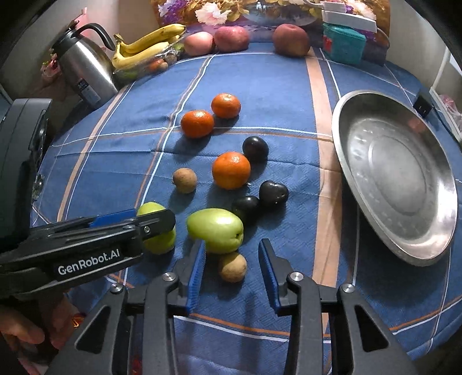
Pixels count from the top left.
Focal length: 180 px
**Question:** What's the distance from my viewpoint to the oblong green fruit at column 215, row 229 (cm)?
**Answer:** 13.4 cm.

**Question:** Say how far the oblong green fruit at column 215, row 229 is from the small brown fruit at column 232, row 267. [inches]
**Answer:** 1.4 in.

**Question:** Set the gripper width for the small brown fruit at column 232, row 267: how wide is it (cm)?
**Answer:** 2.4 cm.

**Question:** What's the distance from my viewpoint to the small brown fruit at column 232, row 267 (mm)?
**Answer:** 136 mm.

